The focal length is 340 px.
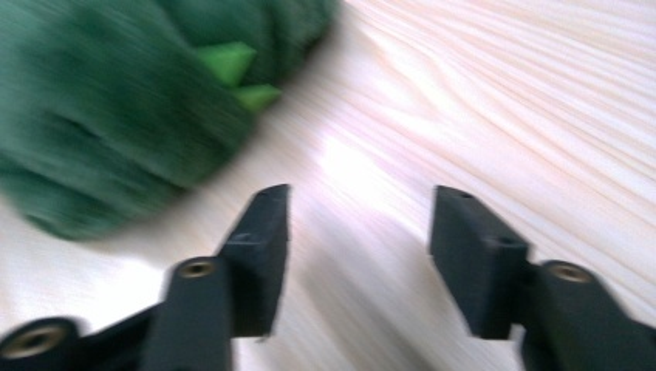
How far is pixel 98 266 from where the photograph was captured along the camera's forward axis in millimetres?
126

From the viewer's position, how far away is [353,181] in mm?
134

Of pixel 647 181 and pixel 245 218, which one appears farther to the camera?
pixel 647 181

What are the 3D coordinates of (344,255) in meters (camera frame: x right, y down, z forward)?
(0.006, 0.025, 0.120)

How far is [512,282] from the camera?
68mm

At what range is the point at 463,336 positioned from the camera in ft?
0.341

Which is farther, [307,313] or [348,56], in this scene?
[348,56]

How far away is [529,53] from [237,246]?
0.164m

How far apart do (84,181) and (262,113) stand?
0.244ft

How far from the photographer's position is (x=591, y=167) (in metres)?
0.127

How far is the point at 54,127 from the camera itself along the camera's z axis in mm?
104

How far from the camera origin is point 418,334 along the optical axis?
0.346 feet

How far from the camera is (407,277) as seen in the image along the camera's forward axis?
11.4 centimetres

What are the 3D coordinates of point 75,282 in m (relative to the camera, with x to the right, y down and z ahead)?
(-0.094, 0.036, 0.124)

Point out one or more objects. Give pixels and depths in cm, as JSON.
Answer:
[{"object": "green plush toy", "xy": [116, 108], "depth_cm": 10.5}]

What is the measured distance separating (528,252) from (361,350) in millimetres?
62

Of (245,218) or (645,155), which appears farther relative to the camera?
(645,155)

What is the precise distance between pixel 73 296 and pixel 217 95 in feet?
0.296
